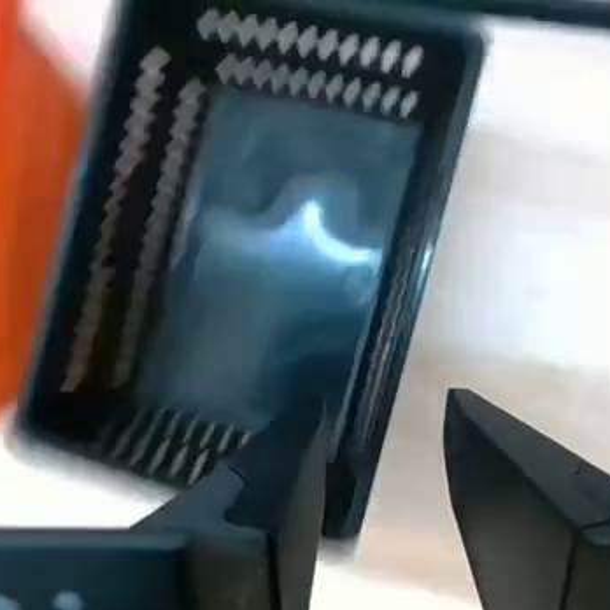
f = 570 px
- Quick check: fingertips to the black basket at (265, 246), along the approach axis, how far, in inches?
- Around 5.1 inches.
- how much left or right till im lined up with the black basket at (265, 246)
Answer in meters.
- Left 0.035 meters.
